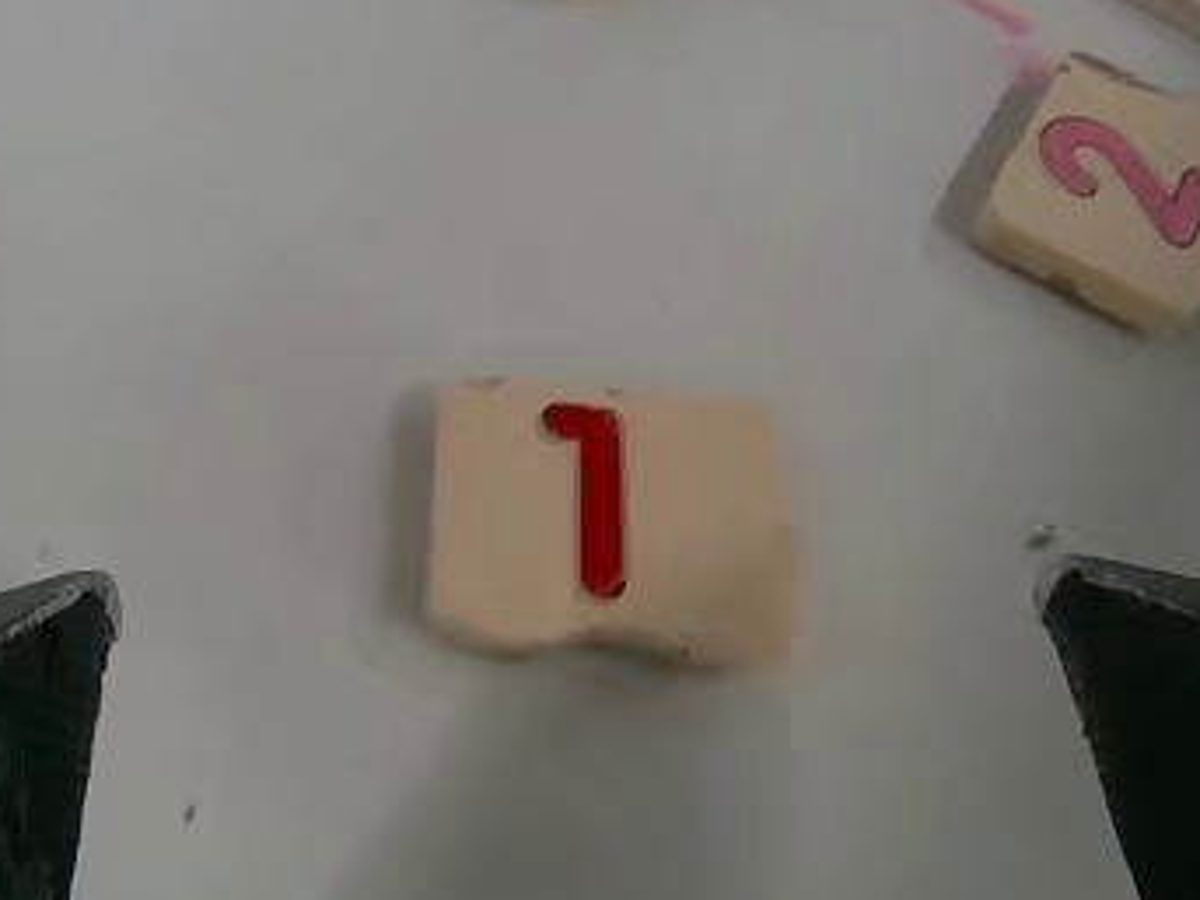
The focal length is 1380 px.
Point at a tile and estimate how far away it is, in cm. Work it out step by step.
Location: (600, 513)
Opposite edges: (435, 513), (791, 532)
Apparent size = sqrt((791 - 435)**2 + (532 - 513)**2) = 357 px
Real size ~ 3.6 cm
Depth = focal length * real size / apparent size = 1380 * 3.6 / 357 = 13.9 cm
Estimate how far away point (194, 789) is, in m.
0.120
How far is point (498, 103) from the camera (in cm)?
16.3
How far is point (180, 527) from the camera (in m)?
0.131
